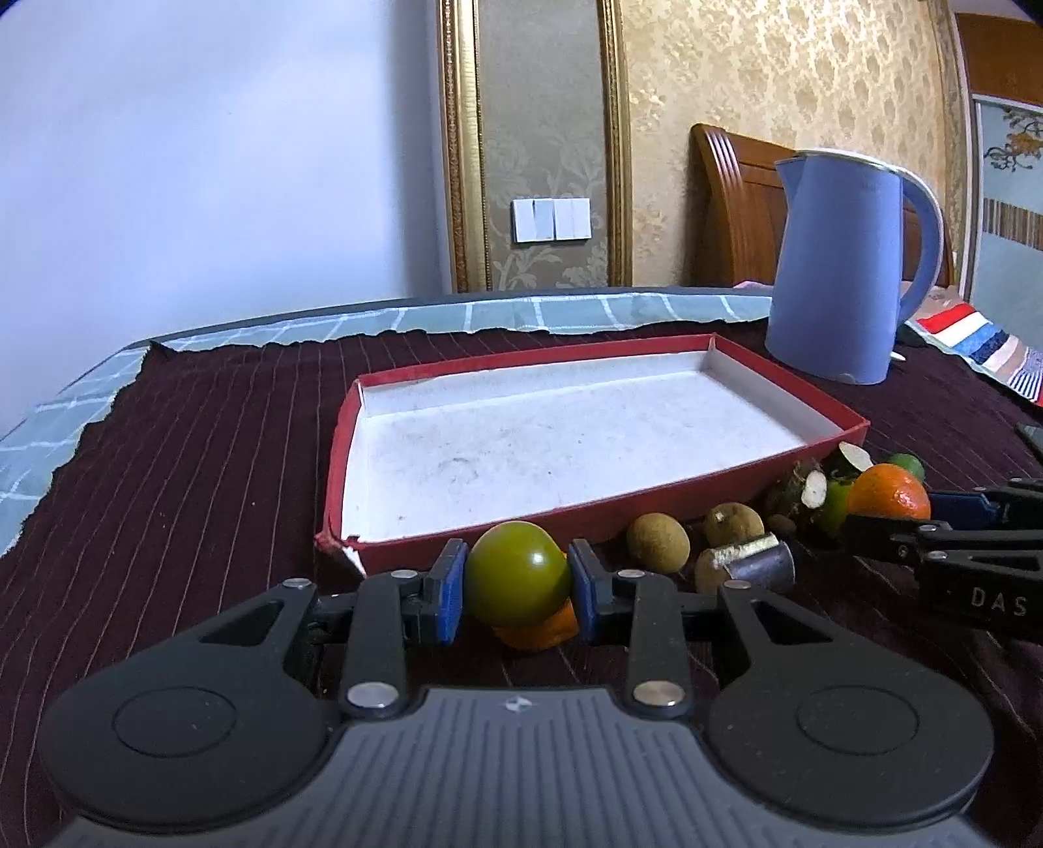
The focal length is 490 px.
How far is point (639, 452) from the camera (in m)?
0.302
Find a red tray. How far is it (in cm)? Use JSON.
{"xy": [587, 516], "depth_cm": 21.0}
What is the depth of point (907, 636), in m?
0.153
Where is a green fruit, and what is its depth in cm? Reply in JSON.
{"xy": [515, 571], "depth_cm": 12.8}
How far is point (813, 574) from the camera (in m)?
0.200
